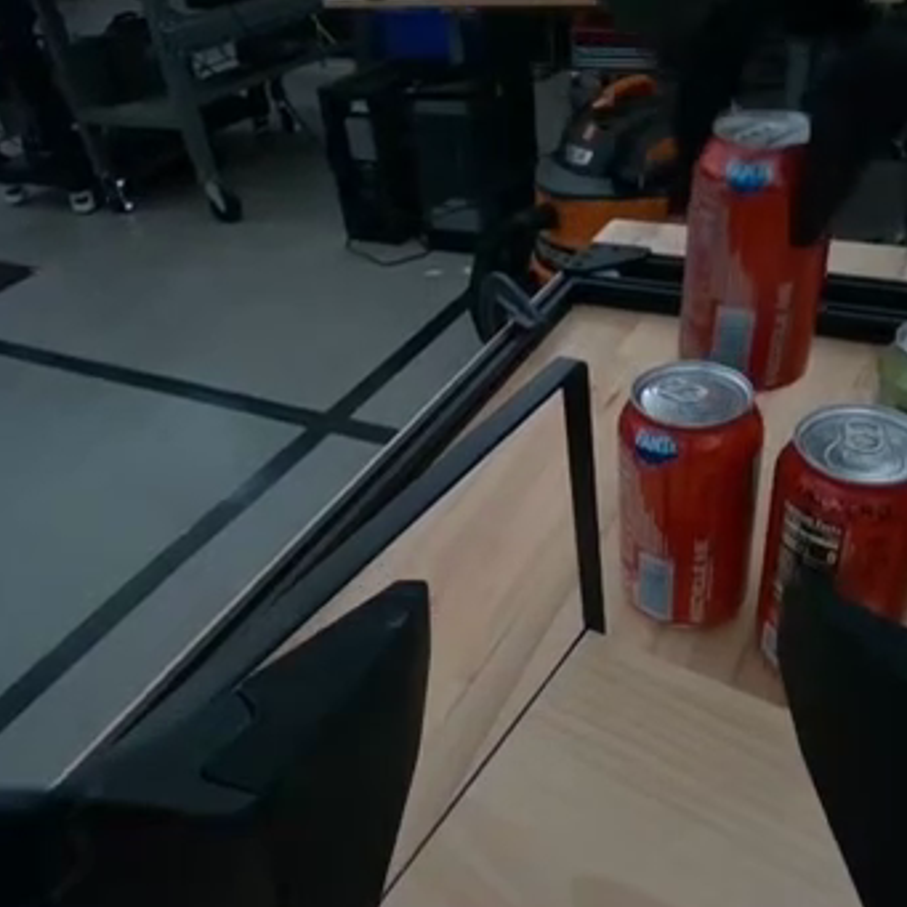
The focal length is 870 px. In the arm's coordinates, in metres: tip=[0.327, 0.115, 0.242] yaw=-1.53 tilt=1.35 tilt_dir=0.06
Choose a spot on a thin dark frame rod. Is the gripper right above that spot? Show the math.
Thin dark frame rod: pixel (583, 496)
Spot straight below the gripper: below the image
Gap right in the image ≈ -0.001 m
Gap up in the image ≈ 0.199 m
Image right, in the arm's axes = (cos(yaw), sin(yaw)) = (cos(-1.53), sin(-1.53)) = (0.041, -0.999)
Image up, in the arm's axes = (-sin(yaw), cos(yaw)) = (0.999, 0.041)
Move = gap right × image right + gap up × image up = -0.001 × (0.041, -0.999) + 0.199 × (0.999, 0.041) = (0.199, 0.009) m
Goal = tip + move = (0.327, 0.115) + (0.199, 0.009) = (0.526, 0.124) m
Distance to move = √(0.199² + 0.009²) = 0.199 m
Lined up (within 0.02 m)? 0.199 ≥ 0.02, so no
